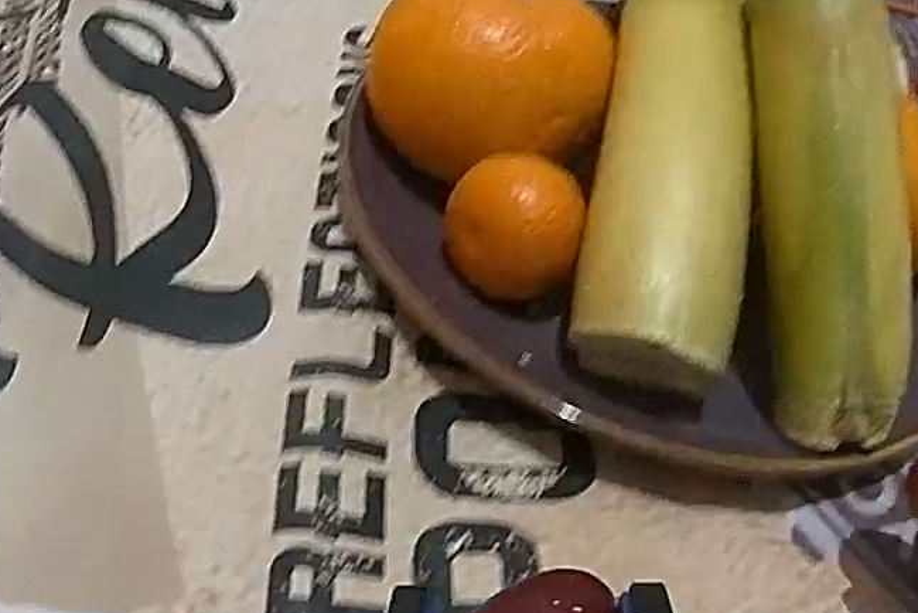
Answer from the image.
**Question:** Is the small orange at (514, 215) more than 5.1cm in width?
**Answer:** no

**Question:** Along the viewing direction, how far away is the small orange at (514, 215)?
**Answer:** 0.193m

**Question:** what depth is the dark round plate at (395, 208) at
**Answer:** 0.213m

